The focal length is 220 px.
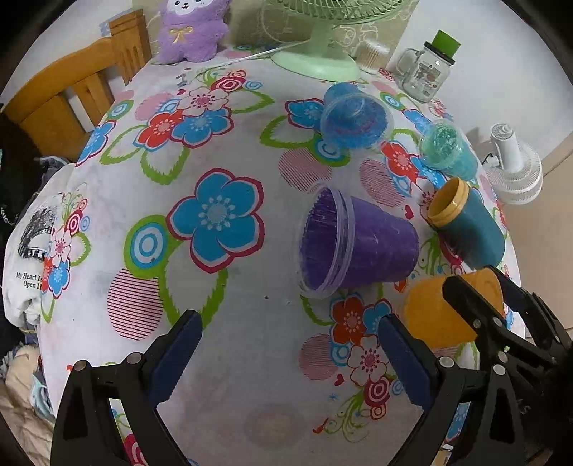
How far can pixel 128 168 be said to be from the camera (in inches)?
7.05

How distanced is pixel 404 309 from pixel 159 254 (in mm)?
219

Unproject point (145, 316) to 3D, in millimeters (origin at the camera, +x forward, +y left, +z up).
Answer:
(142, 113, -52)

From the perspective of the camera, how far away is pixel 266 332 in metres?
0.15

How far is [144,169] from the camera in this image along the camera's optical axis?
0.18 m

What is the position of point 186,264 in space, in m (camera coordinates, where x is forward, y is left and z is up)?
(0.161, 0.080, -0.011)

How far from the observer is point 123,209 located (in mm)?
165

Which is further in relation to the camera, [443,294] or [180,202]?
[180,202]

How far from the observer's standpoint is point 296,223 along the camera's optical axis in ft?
0.61

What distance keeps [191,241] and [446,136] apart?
1.073ft

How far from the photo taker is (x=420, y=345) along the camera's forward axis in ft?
0.25

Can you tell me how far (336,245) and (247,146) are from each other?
0.519ft

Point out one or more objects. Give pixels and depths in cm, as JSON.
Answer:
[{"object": "blue cup", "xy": [353, 117], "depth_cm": 22.3}, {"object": "teal glitter cup", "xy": [448, 151], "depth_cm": 20.6}, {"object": "purple cup", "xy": [355, 244], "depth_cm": 11.2}]

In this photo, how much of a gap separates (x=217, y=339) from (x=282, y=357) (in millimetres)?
49

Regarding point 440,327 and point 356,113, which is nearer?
point 440,327

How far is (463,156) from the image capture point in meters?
0.20

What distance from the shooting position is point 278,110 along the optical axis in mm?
234

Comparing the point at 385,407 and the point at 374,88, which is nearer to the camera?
the point at 385,407
